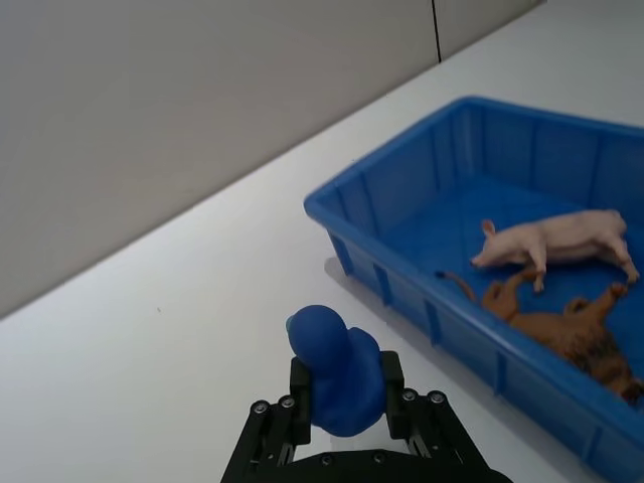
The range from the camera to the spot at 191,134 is 45 centimeters.
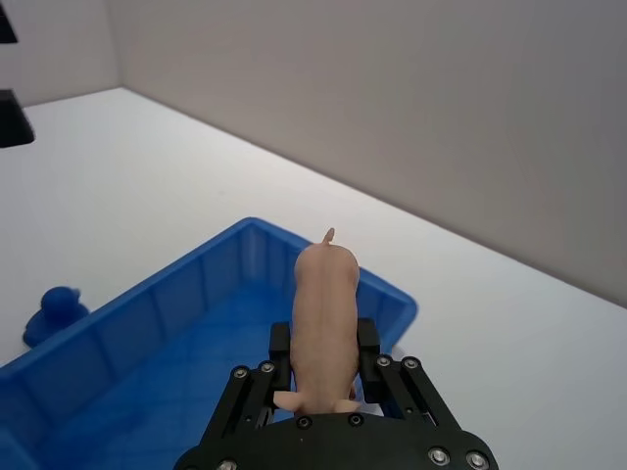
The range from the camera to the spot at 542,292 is 42 centimeters.
